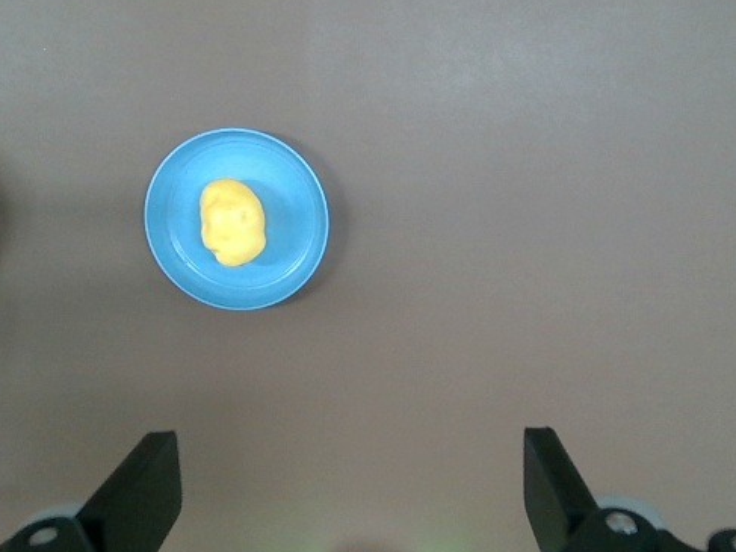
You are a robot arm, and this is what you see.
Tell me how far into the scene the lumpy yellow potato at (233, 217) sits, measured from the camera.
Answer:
591 millimeters
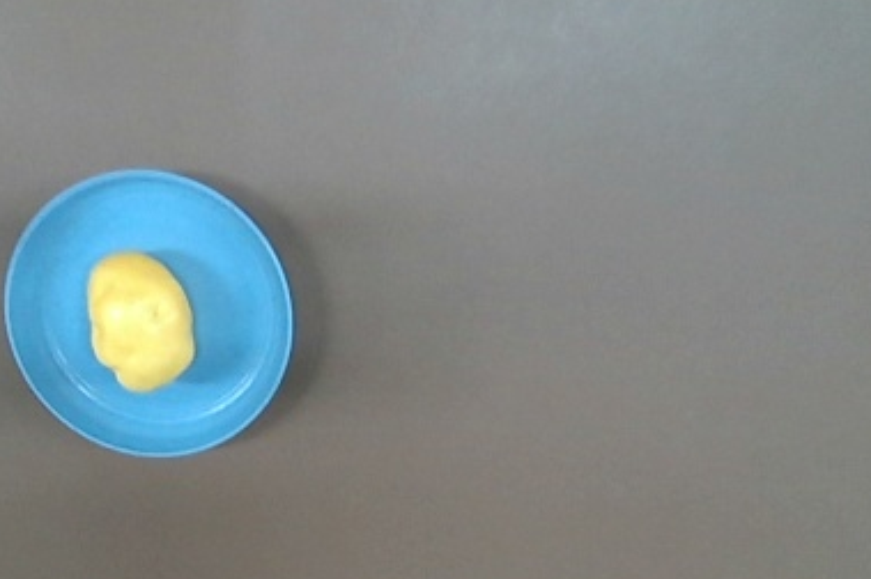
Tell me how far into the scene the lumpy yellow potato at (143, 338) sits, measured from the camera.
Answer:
565 millimeters
